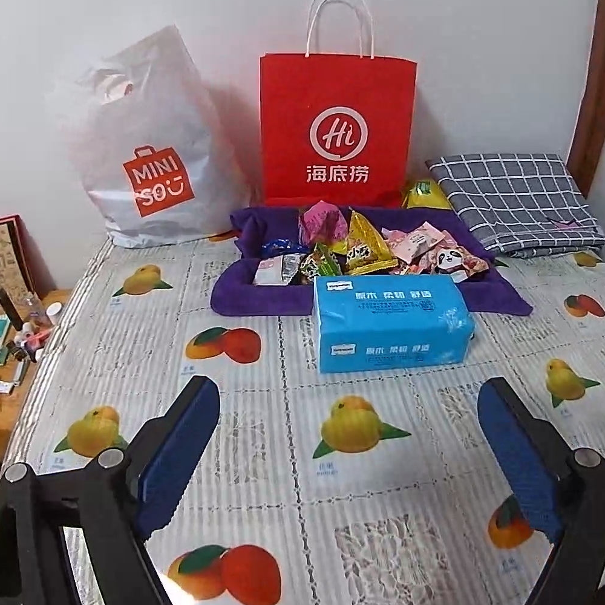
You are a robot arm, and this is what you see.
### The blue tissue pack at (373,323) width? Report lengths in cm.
approximately 9.6 cm

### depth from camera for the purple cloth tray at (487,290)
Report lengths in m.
approximately 0.441 m

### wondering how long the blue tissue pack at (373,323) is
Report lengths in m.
approximately 0.155 m

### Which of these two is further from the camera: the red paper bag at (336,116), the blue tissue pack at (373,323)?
the red paper bag

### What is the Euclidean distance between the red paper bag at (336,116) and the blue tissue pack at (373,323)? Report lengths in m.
approximately 0.320 m

